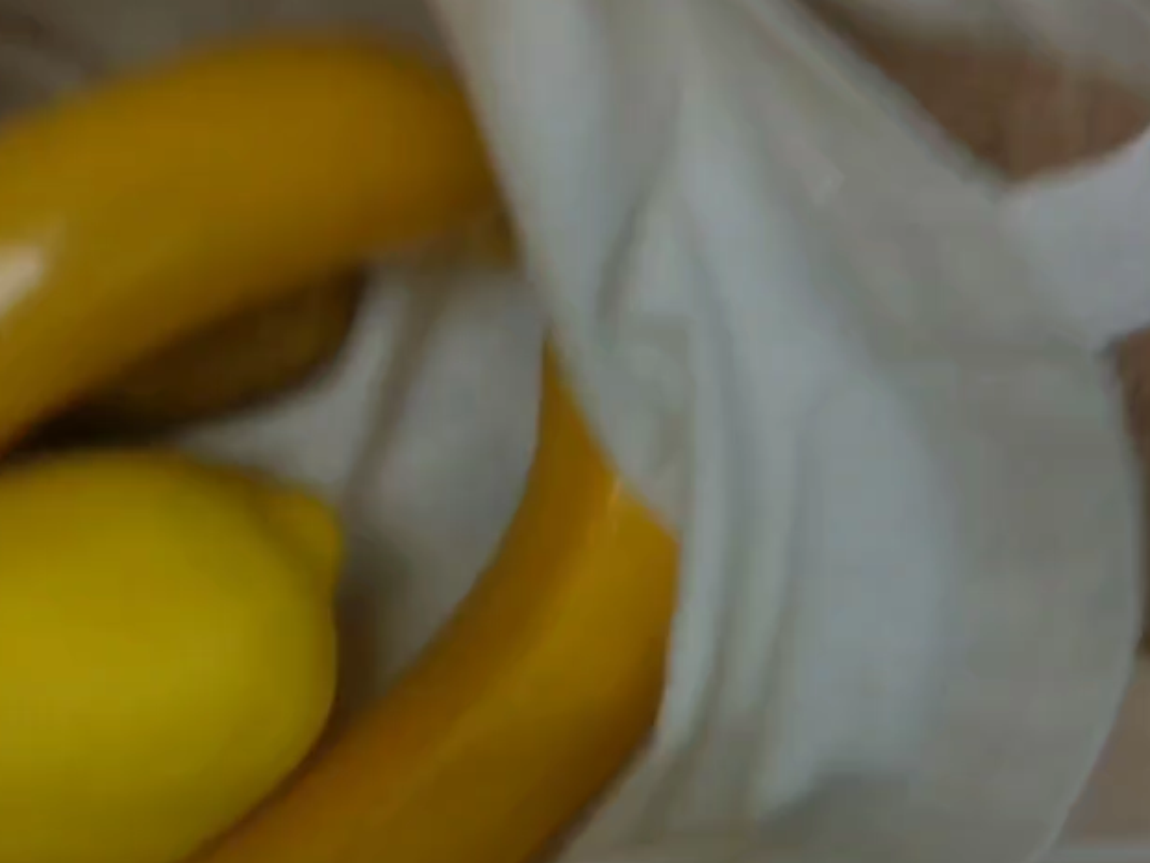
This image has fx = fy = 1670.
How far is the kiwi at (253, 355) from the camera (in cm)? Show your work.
Actual size ≈ 5.6 cm
Edges: (70, 434), (355, 312)
Size in the image = √((355 - 70)² + (434 - 312)²) = 310 px
Depth = focal length × actual size / size in the image = 1670 × 5.6 / 310 = 30.2 cm
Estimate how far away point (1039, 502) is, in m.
0.221
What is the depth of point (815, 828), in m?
0.231
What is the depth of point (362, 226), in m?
0.246
